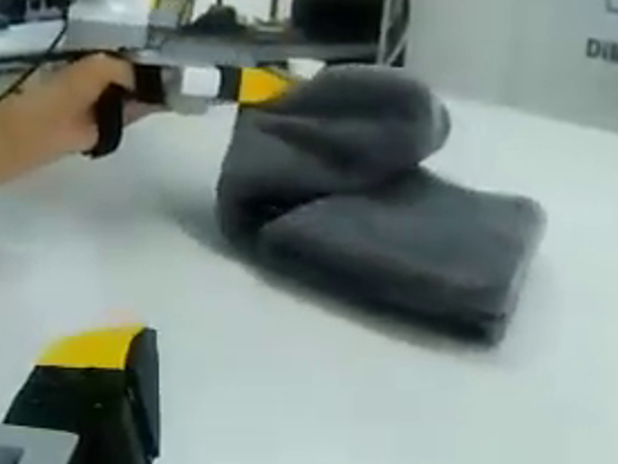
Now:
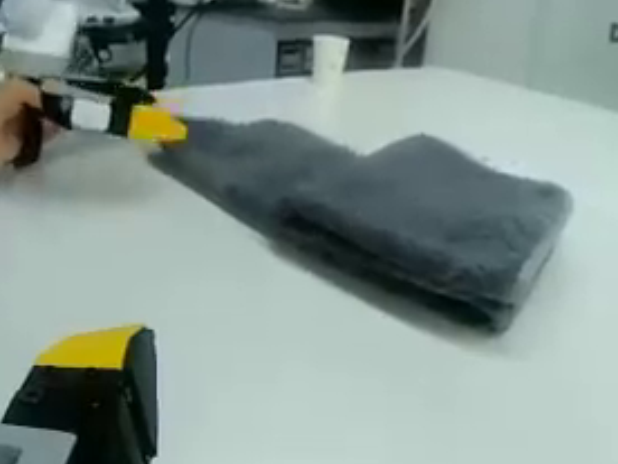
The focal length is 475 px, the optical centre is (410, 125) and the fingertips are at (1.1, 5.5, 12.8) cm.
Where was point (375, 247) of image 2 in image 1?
[360, 266]
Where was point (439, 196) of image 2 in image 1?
[419, 213]
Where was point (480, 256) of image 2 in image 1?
[466, 272]
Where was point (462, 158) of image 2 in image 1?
[441, 176]
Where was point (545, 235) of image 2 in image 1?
[524, 248]
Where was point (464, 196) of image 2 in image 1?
[443, 212]
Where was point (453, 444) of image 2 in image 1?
[445, 453]
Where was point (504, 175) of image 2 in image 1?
[483, 192]
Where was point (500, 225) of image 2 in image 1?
[482, 240]
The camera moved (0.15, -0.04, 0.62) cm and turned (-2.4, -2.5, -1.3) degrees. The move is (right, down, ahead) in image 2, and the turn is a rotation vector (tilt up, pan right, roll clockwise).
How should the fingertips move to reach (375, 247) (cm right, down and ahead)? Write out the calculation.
Match in image 1: (360, 266)
Lens distortion: small
Without the rotation = (360, 266) rotated by (2.4, 2.5, 1.3) degrees = (378, 243)
Shift in y = 243 - 247 = -4 px, too small to triangulate
Depth ≈ 28.1 cm
Right of the camera ≈ -2.1 cm
Down from the camera ≈ 7.4 cm
From the fingertips = (right, down, depth) - fingertips = (-2.1, 7.4, 28.1) - (1.1, 5.5, 12.8) = (-3.2, 1.9, 15.3) cm
Between the fingers? no
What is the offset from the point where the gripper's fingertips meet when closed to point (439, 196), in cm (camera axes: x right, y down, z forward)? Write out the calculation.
Match in image 1: (419, 213)
Lens distortion: small
Without the rotation = (419, 213) rotated by (2.4, 2.5, 1.3) degrees = (438, 193)
Shift in y = 193 - 196 = -3 px, too small to triangulate
Depth ≈ 33.6 cm
Right of the camera = (x - centre x) * depth / focal length = (439 - 410) * 33.6 / 475 = 2.1 cm
Down from the camera = (y - centre y) * depth / focal length = (196 - 125) * 33.6 / 475 = 5.0 cm
From the fingertips = (right, down, depth) - fingertips = (2.1, 5.0, 33.6) - (1.1, 5.5, 12.8) = (1.0, -0.5, 20.8) cm
Between the fingers? no
